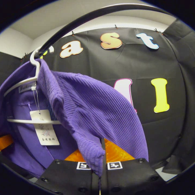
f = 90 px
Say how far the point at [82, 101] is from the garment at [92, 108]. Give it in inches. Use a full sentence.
Between the point at [82, 101] and the garment at [92, 108], the distance is 0.8 inches.
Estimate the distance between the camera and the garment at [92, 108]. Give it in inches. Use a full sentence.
The distance between the lens and the garment at [92, 108] is 5.4 inches.
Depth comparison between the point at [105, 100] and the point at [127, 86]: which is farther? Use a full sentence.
Comparing the point at [127, 86] and the point at [105, 100], the more distant object is the point at [127, 86].
